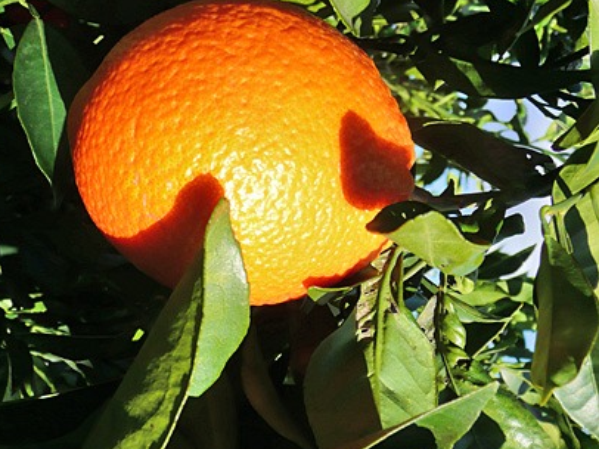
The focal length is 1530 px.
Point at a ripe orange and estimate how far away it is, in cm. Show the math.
Location: (239, 142)
Edge pixels: (71, 110), (410, 177)
Size in pixels = √((410 − 71)² + (177 − 110)²) = 346 px
Actual size ≈ 8.0 cm
Distance = focal length × actual size / size in pixels = 1530 × 8.0 / 346 = 35.4 cm
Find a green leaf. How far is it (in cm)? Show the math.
Location: (220, 302)
Edge pixels: (199, 395), (227, 201)
Size in pixels = √((227 − 199)² + (395 − 201)²) = 196 px
Actual size ≈ 4.0 cm
Distance = focal length × actual size / size in pixels = 1530 × 4.0 / 196 = 31.2 cm
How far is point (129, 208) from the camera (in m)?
0.357
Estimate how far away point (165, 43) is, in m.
0.357
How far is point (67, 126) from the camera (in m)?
0.383
